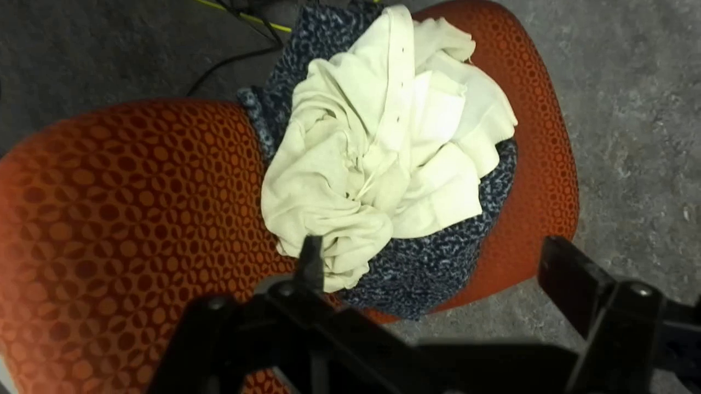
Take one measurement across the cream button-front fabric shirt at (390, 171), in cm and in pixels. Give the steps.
True size ≈ 26.5 cm
Edges: (327, 61), (427, 235)
Size in the image = √((427 − 327)² + (235 − 61)²) = 201 px
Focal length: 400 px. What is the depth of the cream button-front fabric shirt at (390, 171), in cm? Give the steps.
Depth = focal length × true size ÷ size in the image = 400 × 26.5 ÷ 201 = 52.7 cm
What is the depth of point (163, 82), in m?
1.189
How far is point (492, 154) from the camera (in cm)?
56.2
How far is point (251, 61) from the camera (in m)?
1.148
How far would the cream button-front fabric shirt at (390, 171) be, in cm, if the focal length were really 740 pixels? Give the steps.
Depth = focal length × true size ÷ size in the image = 740 × 26.5 ÷ 201 = 97.6 cm
